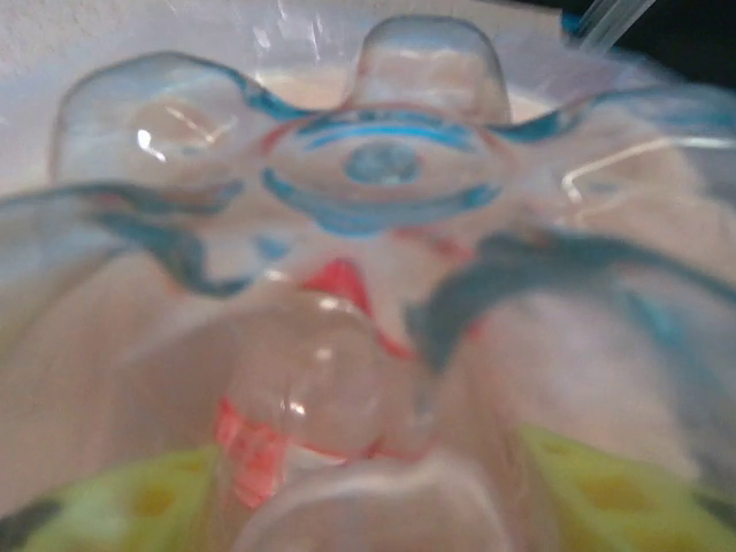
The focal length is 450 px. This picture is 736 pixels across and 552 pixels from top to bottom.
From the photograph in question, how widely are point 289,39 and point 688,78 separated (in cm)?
39.4

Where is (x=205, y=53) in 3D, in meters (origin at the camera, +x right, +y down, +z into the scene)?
(-0.162, -0.224, 0.440)

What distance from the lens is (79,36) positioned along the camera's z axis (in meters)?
0.422

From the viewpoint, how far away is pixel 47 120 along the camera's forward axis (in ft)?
1.311

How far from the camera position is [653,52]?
469mm

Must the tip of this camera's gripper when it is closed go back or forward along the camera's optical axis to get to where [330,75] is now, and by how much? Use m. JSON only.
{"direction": "forward", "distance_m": 0.365}

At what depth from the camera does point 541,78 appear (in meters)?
0.504

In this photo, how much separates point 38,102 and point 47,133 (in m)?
0.032

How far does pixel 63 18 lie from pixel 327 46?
249 millimetres

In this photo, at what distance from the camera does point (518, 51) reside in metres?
0.507

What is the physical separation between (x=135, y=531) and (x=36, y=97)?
1.581 ft

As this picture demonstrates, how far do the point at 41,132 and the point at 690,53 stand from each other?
23.72 inches

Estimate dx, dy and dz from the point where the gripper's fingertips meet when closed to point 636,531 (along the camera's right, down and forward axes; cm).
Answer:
(3.2, -0.3, -3.7)

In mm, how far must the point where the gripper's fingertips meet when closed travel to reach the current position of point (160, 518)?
44

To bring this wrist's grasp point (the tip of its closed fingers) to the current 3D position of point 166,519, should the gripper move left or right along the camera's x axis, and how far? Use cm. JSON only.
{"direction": "left", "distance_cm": 2.9}

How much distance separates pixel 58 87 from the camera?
0.408m

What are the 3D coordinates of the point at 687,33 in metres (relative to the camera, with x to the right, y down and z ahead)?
(0.305, -0.237, 0.428)

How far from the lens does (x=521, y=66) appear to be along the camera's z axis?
503 millimetres

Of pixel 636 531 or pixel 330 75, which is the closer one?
pixel 636 531

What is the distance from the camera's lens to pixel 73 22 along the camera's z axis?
1.389 ft

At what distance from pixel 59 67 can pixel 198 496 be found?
488mm

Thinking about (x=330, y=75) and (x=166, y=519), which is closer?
(x=166, y=519)

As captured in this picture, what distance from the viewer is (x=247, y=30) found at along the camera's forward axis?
0.454 metres

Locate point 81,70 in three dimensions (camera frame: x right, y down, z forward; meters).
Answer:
(-0.270, -0.196, 0.416)
